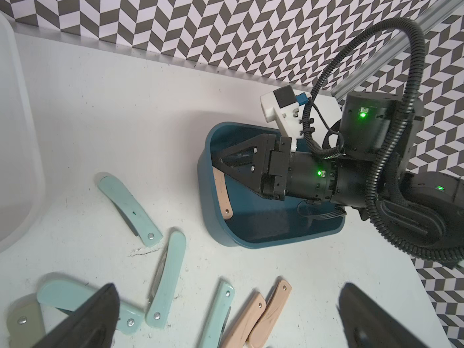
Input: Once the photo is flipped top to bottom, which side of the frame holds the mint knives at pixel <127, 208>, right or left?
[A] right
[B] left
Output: [B]
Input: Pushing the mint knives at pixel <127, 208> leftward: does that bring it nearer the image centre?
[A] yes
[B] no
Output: [B]
